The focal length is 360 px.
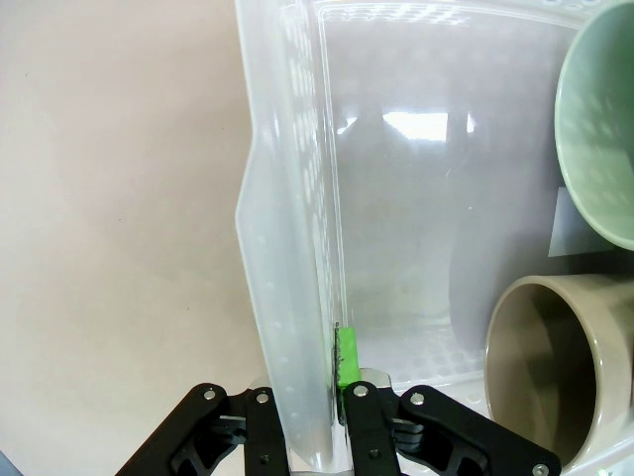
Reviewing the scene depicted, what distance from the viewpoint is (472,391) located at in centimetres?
20.6

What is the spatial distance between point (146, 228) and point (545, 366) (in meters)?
0.23

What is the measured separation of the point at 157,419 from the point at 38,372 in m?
0.10

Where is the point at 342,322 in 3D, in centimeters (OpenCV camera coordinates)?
(1.7, 4.1, 18.9)

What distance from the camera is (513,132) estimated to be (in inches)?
5.95

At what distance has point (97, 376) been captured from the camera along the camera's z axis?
0.658 feet

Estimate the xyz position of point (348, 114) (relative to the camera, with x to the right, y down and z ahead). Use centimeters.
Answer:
(1.7, -5.7, 14.9)

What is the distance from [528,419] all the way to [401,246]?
0.12 m

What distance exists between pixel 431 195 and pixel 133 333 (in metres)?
0.18

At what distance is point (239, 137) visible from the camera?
149mm

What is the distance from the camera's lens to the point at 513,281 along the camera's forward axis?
0.17 m

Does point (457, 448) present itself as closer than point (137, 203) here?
Yes

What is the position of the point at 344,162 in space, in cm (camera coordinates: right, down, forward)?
(1.5, -3.7, 15.8)

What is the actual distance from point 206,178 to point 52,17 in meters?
0.12

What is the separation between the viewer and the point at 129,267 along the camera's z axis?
169 millimetres

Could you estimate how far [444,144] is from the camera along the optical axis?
0.15 meters

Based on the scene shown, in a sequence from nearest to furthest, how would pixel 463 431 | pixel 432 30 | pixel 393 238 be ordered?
pixel 463 431
pixel 432 30
pixel 393 238

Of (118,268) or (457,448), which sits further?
(118,268)

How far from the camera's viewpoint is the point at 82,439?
0.23m

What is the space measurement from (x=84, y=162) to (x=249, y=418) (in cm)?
14.1

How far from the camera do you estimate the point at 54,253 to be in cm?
16.5

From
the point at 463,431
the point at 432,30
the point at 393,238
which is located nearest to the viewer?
the point at 463,431
